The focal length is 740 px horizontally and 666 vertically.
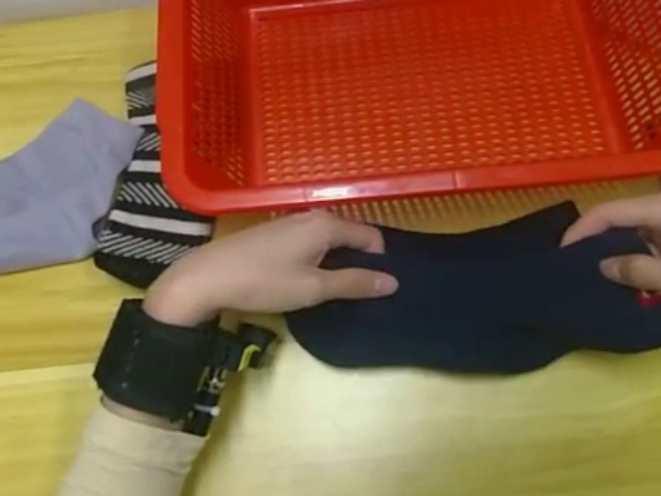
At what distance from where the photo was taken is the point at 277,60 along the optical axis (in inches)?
22.95

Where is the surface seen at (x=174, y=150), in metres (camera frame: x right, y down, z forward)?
(-0.097, -0.067, 0.451)

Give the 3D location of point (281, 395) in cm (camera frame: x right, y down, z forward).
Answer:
(-3.3, 10.5, 51.0)

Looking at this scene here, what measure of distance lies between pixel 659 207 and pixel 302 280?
7.72 inches

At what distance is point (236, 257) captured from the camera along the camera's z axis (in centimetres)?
40.9

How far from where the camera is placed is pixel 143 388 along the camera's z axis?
0.396m

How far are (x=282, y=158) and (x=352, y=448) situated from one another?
0.227 meters

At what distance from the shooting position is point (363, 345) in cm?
50.4

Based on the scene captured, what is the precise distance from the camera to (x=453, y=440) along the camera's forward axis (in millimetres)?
495

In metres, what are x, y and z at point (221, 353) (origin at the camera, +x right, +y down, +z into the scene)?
(-0.062, 0.065, 0.434)

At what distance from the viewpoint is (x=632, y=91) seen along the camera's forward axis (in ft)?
1.688

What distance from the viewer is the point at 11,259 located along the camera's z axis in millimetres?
539

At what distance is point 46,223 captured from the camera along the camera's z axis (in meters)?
0.544

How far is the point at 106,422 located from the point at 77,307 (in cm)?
14.7

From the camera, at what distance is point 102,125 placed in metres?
0.570
